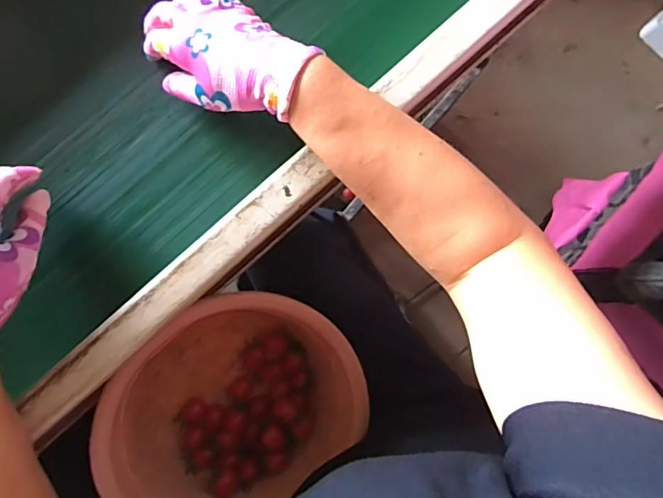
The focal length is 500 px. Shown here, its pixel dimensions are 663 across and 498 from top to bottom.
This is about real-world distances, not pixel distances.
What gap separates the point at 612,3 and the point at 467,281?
37.53 inches

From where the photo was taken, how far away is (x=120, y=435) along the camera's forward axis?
1.558 ft

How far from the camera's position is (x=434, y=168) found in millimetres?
352

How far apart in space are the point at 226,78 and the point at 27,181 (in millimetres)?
182

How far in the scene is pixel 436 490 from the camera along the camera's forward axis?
11.21 inches

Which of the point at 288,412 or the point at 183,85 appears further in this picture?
the point at 288,412

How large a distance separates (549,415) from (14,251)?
14.29 inches

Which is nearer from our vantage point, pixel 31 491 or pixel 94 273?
pixel 31 491

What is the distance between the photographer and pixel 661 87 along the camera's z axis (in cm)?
102.8

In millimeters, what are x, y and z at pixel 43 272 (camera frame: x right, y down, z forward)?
(-255, 19, 430)

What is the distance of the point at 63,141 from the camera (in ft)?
1.444

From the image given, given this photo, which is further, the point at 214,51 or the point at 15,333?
the point at 15,333

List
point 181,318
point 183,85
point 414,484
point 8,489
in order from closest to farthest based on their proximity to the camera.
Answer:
point 414,484
point 8,489
point 183,85
point 181,318

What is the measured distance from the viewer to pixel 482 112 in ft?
3.346

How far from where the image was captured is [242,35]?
1.206ft

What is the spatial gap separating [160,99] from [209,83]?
0.094m

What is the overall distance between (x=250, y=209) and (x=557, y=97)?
883mm

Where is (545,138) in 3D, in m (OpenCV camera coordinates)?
(0.440, -0.230, 1.033)

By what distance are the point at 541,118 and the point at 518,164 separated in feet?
0.366

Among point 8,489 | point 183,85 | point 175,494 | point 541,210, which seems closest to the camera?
point 8,489

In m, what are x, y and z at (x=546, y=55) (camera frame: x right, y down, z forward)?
(0.442, -0.401, 1.021)

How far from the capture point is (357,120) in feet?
1.151

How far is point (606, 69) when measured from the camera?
1.030m
